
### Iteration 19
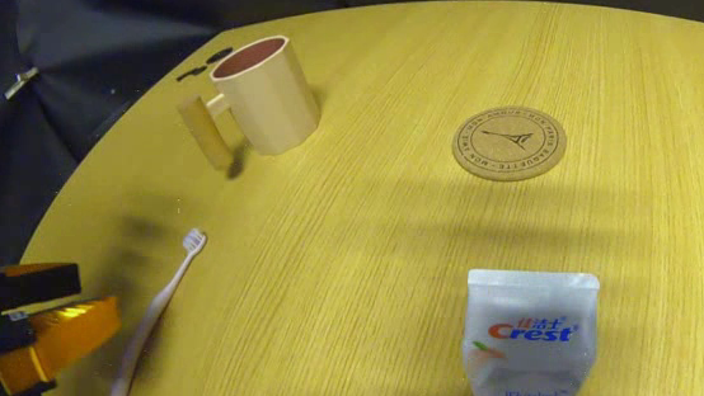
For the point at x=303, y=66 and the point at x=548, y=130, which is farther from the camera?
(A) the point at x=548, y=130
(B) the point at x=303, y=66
B

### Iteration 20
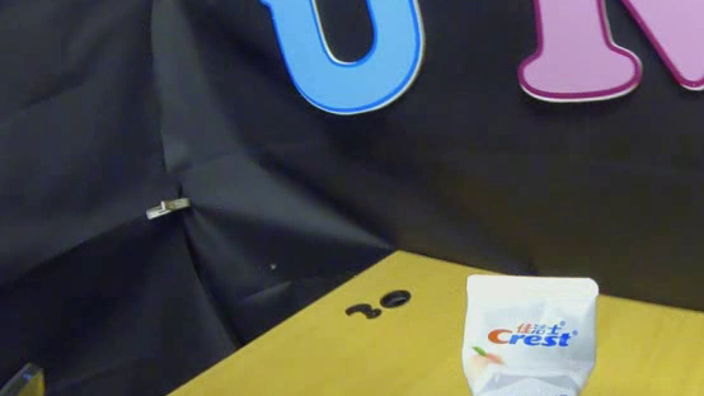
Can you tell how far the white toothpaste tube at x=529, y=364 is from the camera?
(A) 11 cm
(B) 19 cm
A

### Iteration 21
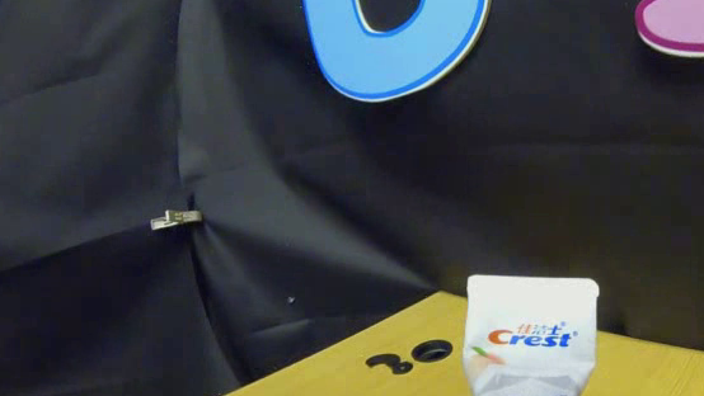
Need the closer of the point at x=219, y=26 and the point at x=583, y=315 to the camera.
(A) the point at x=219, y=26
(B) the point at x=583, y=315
B
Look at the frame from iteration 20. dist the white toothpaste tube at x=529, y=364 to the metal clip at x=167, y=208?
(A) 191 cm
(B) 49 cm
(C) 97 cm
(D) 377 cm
C

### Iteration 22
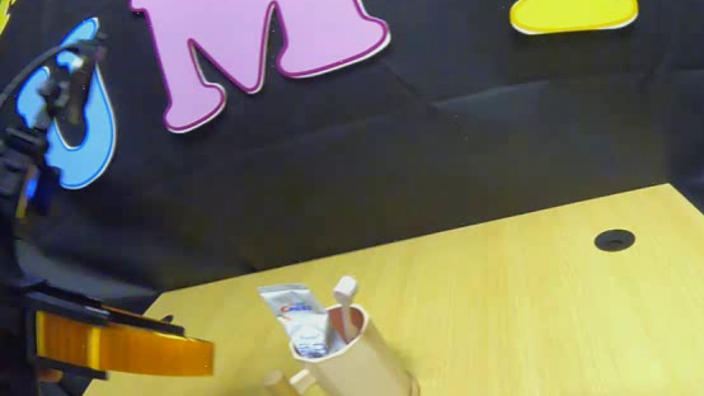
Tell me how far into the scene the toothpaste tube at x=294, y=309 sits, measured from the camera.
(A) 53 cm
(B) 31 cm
B
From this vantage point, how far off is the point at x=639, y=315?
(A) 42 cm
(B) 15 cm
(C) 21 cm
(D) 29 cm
D
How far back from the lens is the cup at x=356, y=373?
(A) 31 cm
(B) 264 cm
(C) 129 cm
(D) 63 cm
A
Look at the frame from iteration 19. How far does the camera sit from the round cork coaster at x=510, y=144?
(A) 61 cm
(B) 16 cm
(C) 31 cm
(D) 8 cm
C
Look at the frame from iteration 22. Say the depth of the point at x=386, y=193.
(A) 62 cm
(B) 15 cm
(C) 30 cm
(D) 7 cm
A

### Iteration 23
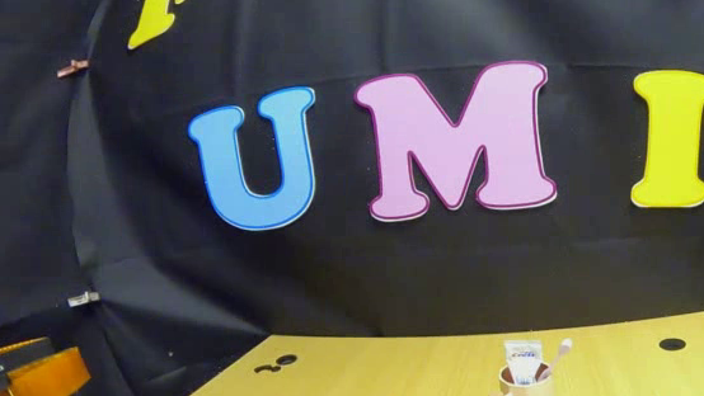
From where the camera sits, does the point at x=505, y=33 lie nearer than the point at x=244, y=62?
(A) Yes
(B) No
A
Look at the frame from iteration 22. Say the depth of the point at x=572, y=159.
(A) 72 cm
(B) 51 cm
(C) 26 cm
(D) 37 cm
B
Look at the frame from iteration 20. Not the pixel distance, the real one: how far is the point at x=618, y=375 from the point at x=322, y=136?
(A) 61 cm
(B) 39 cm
A
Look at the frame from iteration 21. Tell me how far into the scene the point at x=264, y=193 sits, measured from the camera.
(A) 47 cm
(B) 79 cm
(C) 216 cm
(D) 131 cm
B
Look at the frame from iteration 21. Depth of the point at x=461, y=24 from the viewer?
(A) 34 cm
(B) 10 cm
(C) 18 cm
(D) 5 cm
A
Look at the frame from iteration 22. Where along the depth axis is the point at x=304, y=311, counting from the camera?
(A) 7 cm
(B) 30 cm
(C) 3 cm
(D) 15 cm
B
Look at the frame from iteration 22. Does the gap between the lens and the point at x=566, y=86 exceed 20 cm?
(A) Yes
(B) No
A
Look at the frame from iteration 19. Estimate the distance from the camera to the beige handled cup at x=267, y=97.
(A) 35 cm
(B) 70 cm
A
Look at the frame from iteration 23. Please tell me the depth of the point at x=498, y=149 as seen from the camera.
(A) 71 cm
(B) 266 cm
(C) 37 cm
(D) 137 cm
A
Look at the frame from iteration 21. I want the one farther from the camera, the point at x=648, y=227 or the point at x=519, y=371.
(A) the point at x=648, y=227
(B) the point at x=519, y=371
A
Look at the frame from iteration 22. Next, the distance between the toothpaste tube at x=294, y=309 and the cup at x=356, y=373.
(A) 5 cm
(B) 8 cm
B
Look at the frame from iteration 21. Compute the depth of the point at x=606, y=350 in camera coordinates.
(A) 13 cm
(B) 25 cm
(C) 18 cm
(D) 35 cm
D
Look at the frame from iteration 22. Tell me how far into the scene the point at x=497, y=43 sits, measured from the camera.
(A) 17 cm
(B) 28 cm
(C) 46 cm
C
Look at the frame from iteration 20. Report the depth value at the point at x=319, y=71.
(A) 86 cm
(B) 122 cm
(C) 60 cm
C
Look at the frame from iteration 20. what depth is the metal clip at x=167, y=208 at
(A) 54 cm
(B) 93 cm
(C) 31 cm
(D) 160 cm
B
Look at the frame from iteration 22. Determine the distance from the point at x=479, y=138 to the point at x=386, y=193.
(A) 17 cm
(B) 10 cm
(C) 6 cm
A
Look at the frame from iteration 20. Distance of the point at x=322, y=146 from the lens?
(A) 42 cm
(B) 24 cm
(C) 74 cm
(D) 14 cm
C
